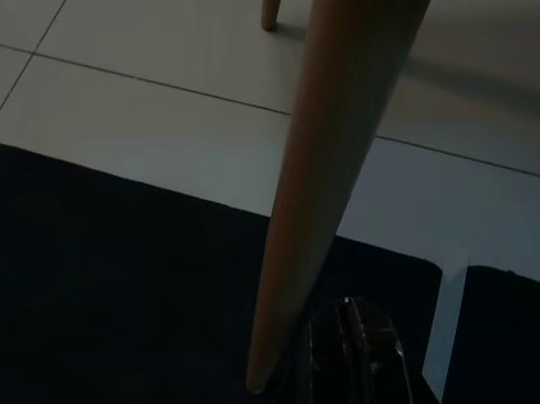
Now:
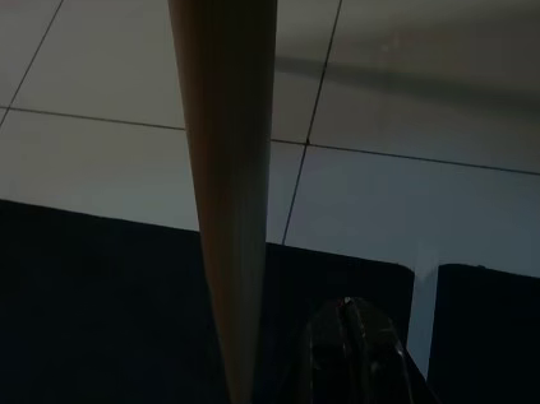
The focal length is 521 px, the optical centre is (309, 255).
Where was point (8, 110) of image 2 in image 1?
[32, 55]
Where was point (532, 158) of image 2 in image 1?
out of view
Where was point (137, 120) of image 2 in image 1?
[168, 82]
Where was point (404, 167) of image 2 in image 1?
[439, 162]
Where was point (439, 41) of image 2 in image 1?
[487, 37]
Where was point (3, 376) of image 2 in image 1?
[7, 332]
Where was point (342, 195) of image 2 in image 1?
[375, 183]
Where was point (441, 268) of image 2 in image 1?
[469, 269]
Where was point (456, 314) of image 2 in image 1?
[480, 317]
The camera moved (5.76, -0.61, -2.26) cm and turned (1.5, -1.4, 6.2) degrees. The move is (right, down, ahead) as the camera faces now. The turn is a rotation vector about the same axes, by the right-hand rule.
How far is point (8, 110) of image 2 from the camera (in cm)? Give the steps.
Same point in image 1: (32, 55)
Lens distortion: small
With the camera's turn undone = (32, 55) rotated by (-1.5, 1.4, -6.2) degrees = (32, 103)
Disparity in x = 32 − 8 = 24 px
Pixels from centre = 32 − 309 = -277 px
Depth = (focal length × move right − pixels from centre × move ahead) / disparity = (521 × 5.76 − (-277) × (-2.26)) / 24 = (3000.96 − 626.02) / 24 = 2374.94 / 24 = 99.0 cm
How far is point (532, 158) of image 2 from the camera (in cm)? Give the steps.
Same point in image 1: out of view, so can't triangulate
Estimated depth ≈ 84.5 cm
